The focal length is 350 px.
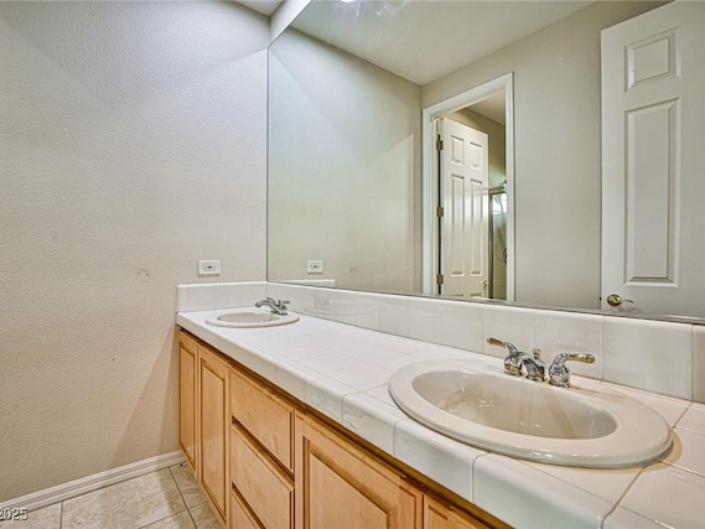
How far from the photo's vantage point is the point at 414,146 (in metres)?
1.42

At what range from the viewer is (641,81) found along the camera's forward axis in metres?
0.81

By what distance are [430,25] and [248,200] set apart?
50.1 inches

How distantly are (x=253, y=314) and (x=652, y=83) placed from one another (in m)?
1.75

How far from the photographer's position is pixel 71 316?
5.10ft

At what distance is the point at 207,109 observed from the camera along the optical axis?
1.91 m

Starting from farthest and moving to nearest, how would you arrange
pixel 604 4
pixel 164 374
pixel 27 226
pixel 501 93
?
pixel 164 374
pixel 27 226
pixel 501 93
pixel 604 4

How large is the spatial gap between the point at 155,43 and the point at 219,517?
2.15 metres

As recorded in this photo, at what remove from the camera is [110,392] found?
1653 mm

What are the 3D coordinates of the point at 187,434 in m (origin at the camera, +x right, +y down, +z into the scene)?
(-0.78, 0.81, 1.66)

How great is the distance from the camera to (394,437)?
0.57 meters

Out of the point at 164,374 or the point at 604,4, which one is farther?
the point at 164,374

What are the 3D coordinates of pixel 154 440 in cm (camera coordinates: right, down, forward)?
(-100, 88, 176)

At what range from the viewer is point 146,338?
68.4 inches

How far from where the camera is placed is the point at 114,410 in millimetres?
1662

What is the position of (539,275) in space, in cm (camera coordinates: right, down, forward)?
(52, 3, 97)

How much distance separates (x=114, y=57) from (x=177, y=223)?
0.81 m

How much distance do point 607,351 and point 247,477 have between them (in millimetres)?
1037

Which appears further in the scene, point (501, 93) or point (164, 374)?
point (164, 374)

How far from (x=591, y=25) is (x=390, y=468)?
1.16 m

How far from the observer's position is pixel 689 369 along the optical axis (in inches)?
26.2

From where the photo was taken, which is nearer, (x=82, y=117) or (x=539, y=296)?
(x=539, y=296)

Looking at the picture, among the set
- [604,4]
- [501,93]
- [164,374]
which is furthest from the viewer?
[164,374]
